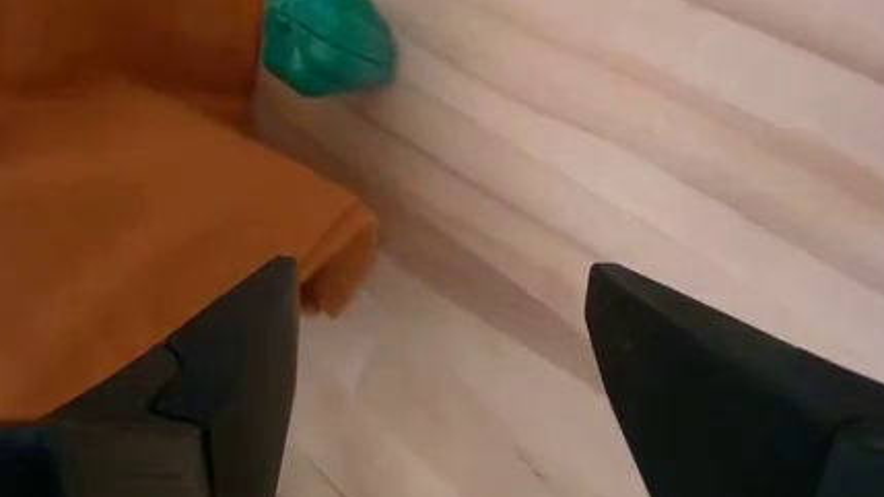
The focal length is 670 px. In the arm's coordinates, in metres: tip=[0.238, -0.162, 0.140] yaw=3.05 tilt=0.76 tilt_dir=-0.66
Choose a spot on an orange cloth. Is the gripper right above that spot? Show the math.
Orange cloth: at (9, 192)
Going straight down, the gripper lands at: (683, 243)
Error right in the image ~ -0.127 m
Error up in the image ~ 0.016 m
Image right, in the arm's axes = (cos(yaw), sin(yaw)) = (cos(3.05), sin(3.05)) = (-0.996, 0.091)
Image up, in the arm's axes = (-sin(yaw), cos(yaw)) = (-0.091, -0.996)
Move = error right * image right + error up * image up = -0.127 * (-0.996, 0.091) + 0.016 * (-0.091, -0.996) = (0.125, -0.027) m
New position = tip + move = (0.238, -0.162) + (0.125, -0.027) = (0.363, -0.189) m
Length of the move = sqrt(0.125**2 + (-0.027)**2) = 0.128 m
Lined up (within 0.02 m)? 0.128 >= 0.02, so no
